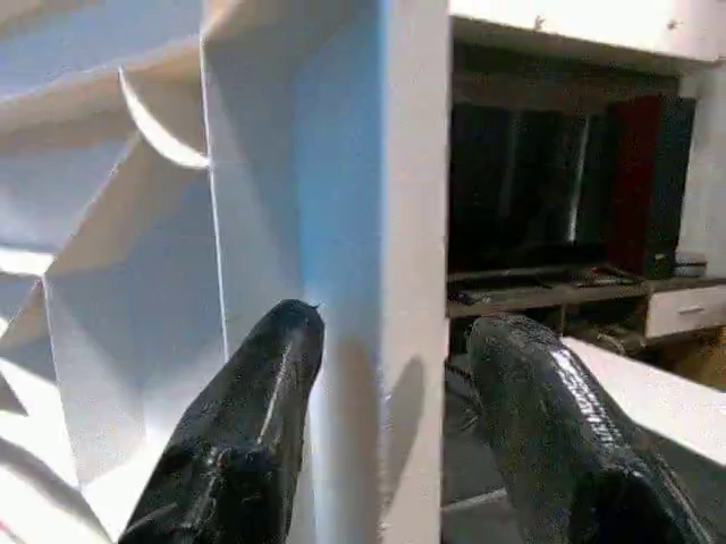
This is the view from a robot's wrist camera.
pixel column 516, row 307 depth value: 161 cm.
